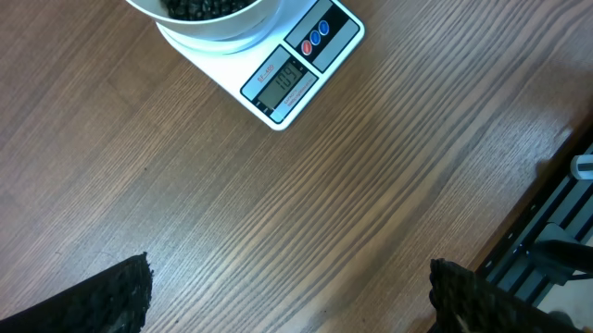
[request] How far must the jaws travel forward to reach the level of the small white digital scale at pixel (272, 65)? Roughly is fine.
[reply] ~26 cm
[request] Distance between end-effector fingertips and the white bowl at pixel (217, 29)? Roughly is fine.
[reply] ~23 cm
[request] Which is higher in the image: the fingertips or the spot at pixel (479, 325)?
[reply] The fingertips
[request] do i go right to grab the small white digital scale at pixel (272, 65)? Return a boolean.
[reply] False
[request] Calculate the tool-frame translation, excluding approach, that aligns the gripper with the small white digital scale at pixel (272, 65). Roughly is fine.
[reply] Left: 3 cm and up: 3 cm
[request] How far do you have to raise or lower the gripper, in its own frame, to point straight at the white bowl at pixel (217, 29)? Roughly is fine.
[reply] Up: 7 cm
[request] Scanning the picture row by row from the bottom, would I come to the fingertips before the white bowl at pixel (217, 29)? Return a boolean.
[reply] True
